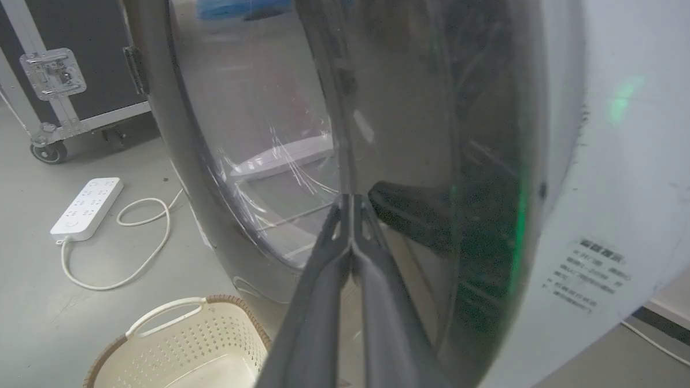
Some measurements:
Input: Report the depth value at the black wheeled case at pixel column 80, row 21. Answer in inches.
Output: About 29.1 inches.
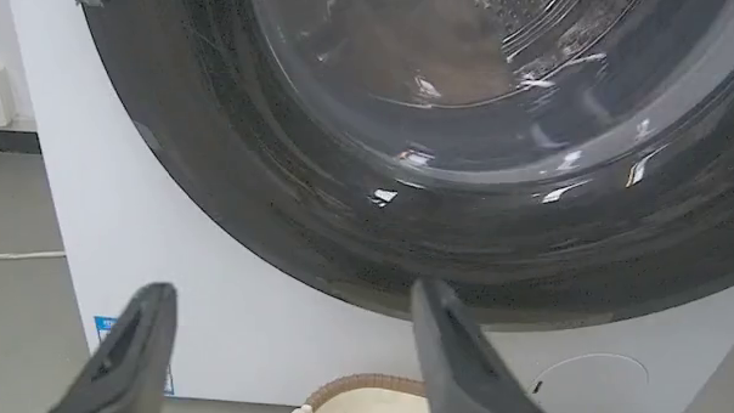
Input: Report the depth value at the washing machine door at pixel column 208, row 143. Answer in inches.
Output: About 16.0 inches.
